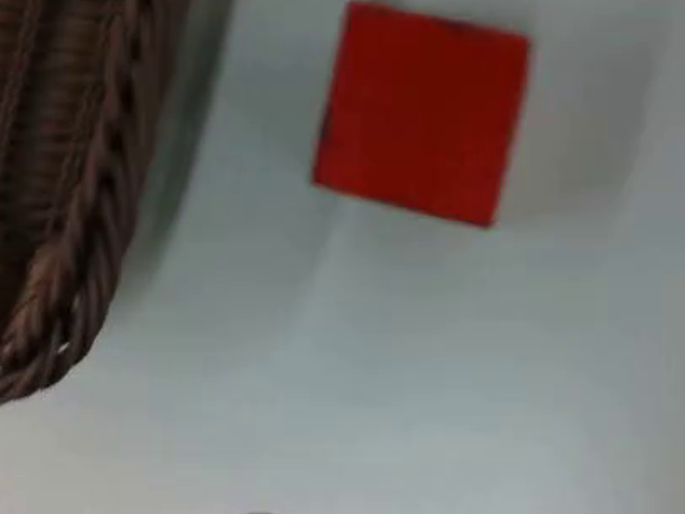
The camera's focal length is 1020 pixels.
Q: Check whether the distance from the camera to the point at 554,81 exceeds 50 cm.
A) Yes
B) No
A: B
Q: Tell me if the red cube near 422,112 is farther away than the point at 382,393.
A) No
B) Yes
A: A
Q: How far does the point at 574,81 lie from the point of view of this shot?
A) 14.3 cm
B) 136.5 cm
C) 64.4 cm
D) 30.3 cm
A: D
